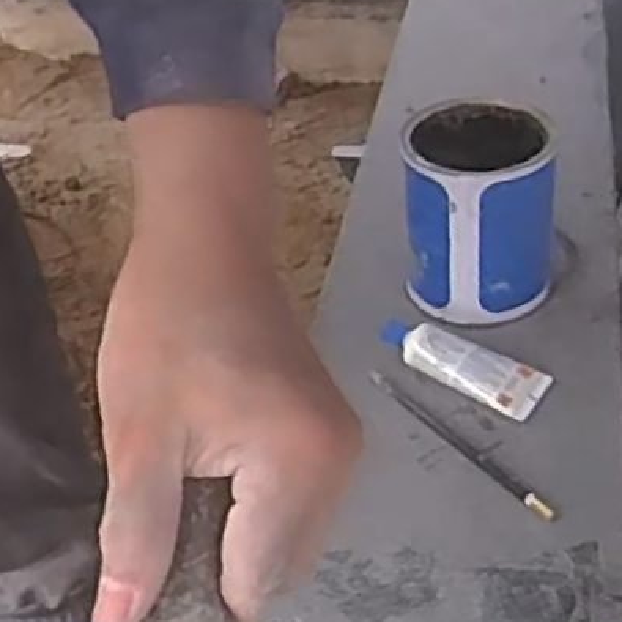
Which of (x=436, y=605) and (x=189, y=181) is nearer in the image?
(x=189, y=181)

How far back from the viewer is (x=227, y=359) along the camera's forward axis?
30.3 cm

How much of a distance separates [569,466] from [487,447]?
0.163ft

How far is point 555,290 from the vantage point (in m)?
0.745

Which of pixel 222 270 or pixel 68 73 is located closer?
pixel 222 270

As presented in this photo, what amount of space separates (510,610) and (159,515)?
0.281 meters

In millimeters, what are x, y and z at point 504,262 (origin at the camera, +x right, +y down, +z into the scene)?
(129, -32, 686)

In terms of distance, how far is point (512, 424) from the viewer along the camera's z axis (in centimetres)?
62.5

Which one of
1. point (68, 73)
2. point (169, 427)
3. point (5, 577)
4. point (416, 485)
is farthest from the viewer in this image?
point (68, 73)

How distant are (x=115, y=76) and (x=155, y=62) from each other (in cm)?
2.8

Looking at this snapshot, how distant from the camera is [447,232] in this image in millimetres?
669

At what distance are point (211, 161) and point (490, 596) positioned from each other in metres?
0.317

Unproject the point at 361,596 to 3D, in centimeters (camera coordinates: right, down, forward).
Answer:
(2.7, 15.1, 54.5)

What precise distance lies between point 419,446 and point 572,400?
4.10 inches

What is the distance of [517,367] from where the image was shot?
0.652 meters

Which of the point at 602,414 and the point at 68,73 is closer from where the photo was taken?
the point at 602,414

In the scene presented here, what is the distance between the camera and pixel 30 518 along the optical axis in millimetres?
506

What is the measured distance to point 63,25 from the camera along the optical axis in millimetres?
1326

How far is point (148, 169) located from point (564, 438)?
1.215 ft

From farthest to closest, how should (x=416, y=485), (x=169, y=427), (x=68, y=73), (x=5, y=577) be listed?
(x=68, y=73)
(x=416, y=485)
(x=5, y=577)
(x=169, y=427)

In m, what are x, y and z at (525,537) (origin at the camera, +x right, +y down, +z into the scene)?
(0.119, 0.126, 0.569)

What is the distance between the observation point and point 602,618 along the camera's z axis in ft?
1.715

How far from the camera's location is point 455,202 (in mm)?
654
